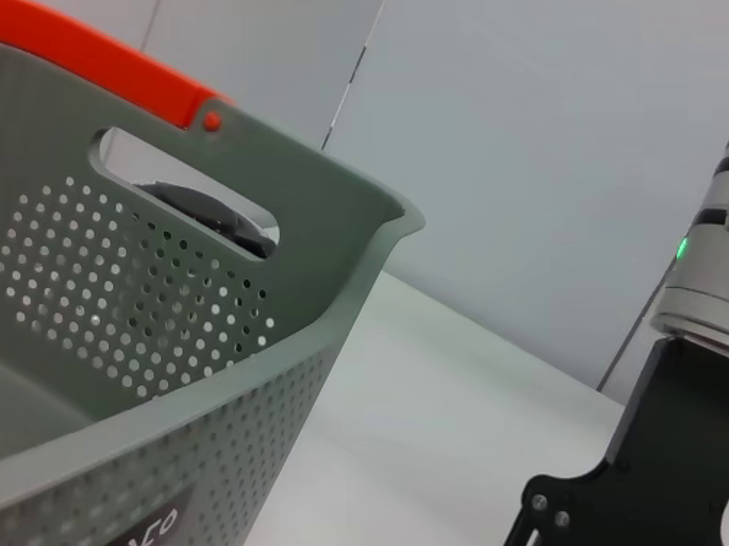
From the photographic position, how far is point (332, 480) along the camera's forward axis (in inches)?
20.72

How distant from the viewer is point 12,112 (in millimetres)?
450

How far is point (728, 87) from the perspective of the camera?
2.704 feet

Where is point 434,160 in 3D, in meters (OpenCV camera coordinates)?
(0.075, -0.122, 0.950)

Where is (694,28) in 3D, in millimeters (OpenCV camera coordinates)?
(305, -226, 827)

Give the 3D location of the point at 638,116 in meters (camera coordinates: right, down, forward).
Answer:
(0.263, -0.151, 0.858)

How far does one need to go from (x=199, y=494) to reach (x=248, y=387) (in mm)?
55

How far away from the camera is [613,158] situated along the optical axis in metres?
0.873

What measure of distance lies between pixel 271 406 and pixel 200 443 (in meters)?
0.054

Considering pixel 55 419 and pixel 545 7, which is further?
pixel 545 7

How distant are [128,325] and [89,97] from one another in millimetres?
117

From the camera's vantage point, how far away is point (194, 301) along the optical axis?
1.450 ft

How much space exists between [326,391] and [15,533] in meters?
0.443

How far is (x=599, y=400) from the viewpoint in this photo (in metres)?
0.859

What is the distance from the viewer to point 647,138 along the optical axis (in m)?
0.858

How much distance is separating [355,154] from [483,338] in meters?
0.257

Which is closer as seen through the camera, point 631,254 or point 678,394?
point 678,394

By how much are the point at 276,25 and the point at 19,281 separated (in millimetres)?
390

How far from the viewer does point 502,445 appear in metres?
0.672

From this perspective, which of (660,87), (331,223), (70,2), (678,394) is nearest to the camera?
(678,394)

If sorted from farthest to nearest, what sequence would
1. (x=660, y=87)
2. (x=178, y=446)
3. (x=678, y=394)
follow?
(x=660, y=87), (x=678, y=394), (x=178, y=446)

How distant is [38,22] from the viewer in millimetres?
442

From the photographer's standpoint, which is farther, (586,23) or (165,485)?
(586,23)
